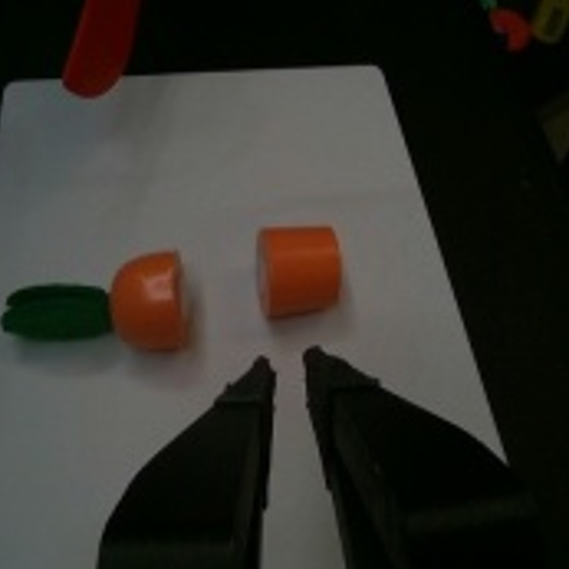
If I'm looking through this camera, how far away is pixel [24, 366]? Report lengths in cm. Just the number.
26.9

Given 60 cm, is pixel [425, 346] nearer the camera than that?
yes

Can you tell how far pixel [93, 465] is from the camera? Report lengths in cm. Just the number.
24.9

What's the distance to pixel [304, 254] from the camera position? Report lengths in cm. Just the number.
27.5

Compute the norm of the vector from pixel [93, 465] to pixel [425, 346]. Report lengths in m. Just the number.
0.185

